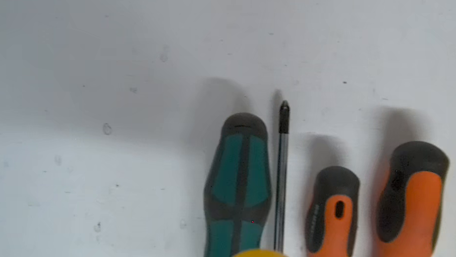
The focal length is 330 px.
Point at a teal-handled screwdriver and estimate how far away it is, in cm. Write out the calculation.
Position in the image: (236, 194)
Opposite edges: (204, 200), (270, 200)
Size in pixels = 270 − 204 = 66 px
True size ≈ 3.0 cm
Depth = focal length × true size / size in pixels = 330 × 3.0 / 66 = 15.0 cm
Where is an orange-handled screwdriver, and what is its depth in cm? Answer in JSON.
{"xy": [410, 198], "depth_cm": 15.2}
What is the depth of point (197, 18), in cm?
16.8
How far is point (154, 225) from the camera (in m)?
0.173
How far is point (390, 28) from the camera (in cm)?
17.4
